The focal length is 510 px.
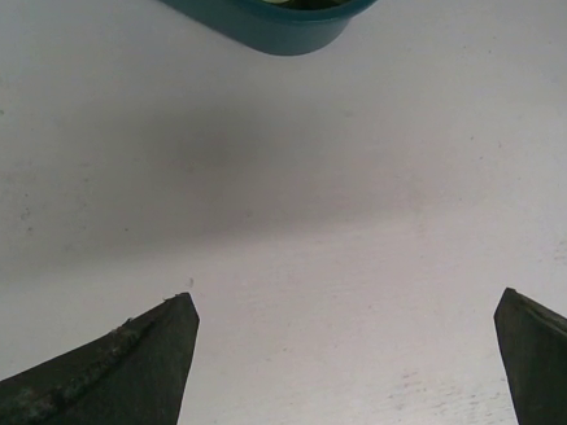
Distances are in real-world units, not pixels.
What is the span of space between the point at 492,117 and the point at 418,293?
0.11 metres

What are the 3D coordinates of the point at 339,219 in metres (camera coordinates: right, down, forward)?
(0.030, 0.004, 0.269)

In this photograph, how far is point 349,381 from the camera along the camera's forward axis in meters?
0.26

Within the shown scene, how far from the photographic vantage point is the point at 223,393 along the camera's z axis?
251mm

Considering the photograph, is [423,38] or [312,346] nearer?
[312,346]

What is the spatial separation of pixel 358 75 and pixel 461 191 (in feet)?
0.28

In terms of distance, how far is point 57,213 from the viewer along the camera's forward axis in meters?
0.25

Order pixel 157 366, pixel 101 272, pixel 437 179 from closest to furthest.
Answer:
pixel 157 366 < pixel 101 272 < pixel 437 179

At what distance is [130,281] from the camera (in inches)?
9.92

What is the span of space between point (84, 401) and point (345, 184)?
205mm

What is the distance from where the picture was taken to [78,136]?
0.26 metres

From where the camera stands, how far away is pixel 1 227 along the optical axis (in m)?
0.25

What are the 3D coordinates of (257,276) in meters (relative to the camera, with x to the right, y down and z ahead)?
(-0.013, 0.033, 0.260)

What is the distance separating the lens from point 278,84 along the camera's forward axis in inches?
10.76

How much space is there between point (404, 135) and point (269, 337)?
13.1cm

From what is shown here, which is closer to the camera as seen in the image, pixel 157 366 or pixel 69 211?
pixel 157 366

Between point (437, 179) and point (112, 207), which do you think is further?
point (437, 179)

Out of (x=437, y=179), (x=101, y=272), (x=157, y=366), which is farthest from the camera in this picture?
(x=437, y=179)

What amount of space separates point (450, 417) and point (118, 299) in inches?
7.21

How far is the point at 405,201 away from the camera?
274 millimetres

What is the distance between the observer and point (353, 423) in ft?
0.84

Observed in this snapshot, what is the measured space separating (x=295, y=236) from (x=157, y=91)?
4.02 inches

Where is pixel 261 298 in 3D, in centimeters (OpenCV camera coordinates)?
(-1.1, 4.4, 25.9)
